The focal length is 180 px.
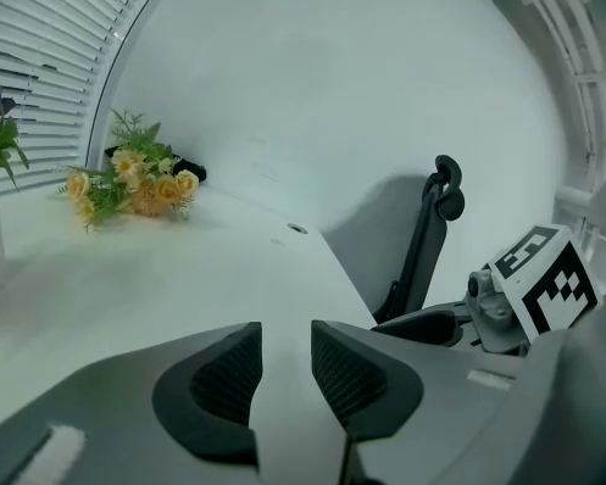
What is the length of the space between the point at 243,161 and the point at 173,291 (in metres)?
0.506

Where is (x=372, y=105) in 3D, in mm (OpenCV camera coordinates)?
(249, -471, 527)

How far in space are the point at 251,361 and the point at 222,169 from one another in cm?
59.6

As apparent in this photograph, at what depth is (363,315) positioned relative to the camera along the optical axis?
268 millimetres

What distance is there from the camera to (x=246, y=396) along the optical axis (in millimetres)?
87

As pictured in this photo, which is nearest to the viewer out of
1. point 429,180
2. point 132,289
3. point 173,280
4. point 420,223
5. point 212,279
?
point 132,289

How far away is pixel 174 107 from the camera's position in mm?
431

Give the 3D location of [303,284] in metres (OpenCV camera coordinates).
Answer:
(0.000, 0.064, 0.278)

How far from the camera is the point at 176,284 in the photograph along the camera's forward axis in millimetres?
163

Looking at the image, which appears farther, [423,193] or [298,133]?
[423,193]

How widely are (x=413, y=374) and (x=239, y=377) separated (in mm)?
80

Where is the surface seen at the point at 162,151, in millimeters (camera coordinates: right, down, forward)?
(-217, -140, 220)

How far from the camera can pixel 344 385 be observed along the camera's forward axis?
0.071 meters

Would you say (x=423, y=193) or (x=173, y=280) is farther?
(x=423, y=193)

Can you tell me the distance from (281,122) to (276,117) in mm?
22

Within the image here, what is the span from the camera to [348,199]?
644mm

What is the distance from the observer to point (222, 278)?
0.681 feet

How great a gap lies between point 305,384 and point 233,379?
3.29 inches

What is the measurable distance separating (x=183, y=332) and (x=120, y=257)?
11.7 cm

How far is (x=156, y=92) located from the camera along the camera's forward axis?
1.284 ft

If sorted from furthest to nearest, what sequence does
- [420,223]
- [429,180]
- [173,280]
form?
1. [429,180]
2. [420,223]
3. [173,280]

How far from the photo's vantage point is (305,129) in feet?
1.754

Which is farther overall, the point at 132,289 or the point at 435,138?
the point at 435,138
